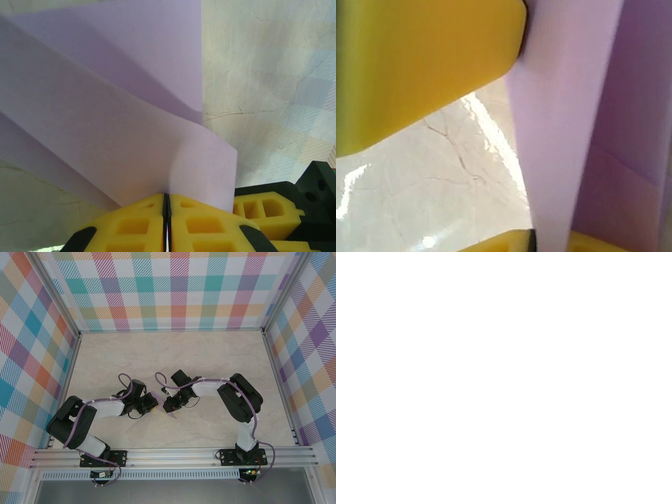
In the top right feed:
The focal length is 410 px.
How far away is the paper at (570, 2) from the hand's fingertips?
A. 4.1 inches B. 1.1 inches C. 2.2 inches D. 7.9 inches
C
